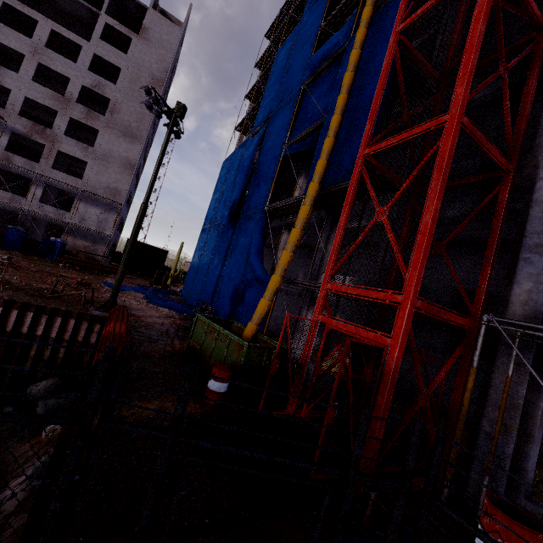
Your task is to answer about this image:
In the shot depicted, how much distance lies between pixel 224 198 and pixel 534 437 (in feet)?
79.8

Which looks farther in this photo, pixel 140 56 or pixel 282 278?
pixel 140 56

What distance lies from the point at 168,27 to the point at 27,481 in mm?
46016

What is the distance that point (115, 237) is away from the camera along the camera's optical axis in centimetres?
3969

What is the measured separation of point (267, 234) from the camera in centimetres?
2103

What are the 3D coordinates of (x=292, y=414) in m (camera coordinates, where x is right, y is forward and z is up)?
(0.55, 7.21, -3.80)

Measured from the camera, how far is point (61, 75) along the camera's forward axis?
102 feet

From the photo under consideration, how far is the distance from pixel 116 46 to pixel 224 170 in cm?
2470

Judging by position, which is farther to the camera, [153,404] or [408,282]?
[153,404]

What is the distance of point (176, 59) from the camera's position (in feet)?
135

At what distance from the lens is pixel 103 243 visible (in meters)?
32.6

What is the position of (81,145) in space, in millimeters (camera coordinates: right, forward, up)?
(-21684, 31047, 14408)

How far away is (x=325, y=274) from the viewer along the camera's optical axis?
771 centimetres

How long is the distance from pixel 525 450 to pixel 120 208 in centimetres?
3815

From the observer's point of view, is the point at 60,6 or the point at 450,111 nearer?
the point at 450,111

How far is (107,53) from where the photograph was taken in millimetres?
31562

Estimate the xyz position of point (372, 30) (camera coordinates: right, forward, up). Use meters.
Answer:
(4.29, 11.49, 10.22)

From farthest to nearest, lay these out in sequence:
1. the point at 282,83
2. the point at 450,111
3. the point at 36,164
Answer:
1. the point at 36,164
2. the point at 282,83
3. the point at 450,111

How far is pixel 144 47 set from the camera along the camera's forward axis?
3325 cm

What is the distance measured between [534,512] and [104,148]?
135ft

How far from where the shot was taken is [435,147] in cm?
587

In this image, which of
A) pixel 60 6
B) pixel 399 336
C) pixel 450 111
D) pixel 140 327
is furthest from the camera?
pixel 60 6

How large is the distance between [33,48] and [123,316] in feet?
119
